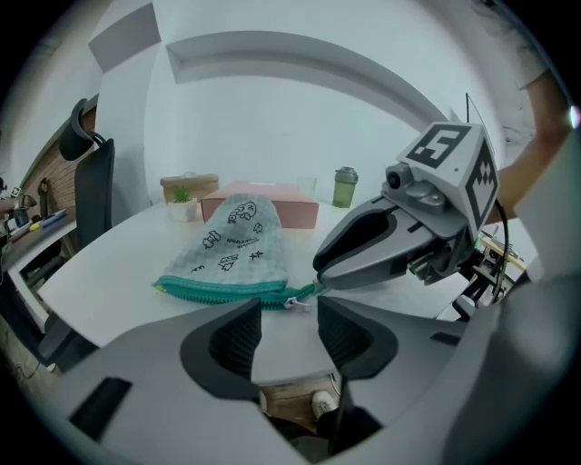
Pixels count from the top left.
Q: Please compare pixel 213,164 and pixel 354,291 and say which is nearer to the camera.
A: Pixel 354,291, I think.
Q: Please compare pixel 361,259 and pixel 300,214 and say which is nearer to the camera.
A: Pixel 361,259, I think.
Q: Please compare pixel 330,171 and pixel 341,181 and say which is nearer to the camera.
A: Pixel 341,181, I think.
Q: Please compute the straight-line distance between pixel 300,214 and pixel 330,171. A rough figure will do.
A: roughly 517 mm
